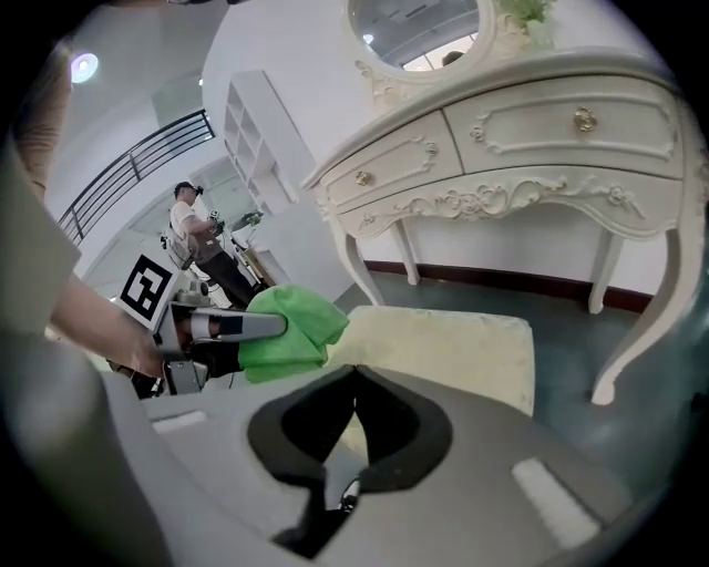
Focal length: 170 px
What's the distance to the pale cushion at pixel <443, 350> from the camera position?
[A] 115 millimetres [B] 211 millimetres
B
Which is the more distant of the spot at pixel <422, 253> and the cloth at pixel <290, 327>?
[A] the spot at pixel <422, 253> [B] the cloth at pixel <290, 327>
A
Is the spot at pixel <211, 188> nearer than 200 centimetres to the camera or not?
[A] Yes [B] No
B
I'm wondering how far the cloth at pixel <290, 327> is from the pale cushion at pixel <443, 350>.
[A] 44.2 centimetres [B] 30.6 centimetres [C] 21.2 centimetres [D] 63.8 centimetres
C
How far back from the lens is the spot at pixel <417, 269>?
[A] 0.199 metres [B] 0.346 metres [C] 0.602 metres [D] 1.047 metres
D
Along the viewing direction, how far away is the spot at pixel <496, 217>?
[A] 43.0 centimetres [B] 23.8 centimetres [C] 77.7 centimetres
B
